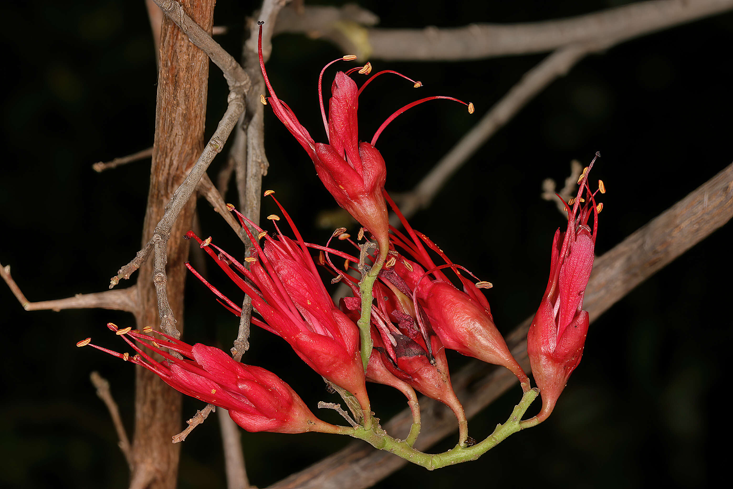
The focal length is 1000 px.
Operator: Quick one: depth of the curved red stamen seen at <406, 108> in cm? Digits only.
Robot: 15.2
Operator: Camera distance of pixel <685, 231> in cm? Digits only.
Robot: 18.4
Operator: Can you estimate how far the curved red stamen seen at <406, 108> is from the flower cluster seen at <385, 318> in cm? Digits only.
Robot: 3.2
Operator: how far away is the bare branch seen at <182, 201> from the camera in this shot
Report lengths in cm. Digits only.
Robot: 14.7
Operator: Let me know the depth of the red flower tube seen at <564, 300>. Report lengths in cm. Digits only.
Robot: 14.9
Operator: Estimate how far from the lens pixel <475, 377> is. Report lengths in cm. Digits only.
Robot: 20.7
Operator: the depth at the green stem seen at <452, 453> in cm? Digits only.
Robot: 14.6
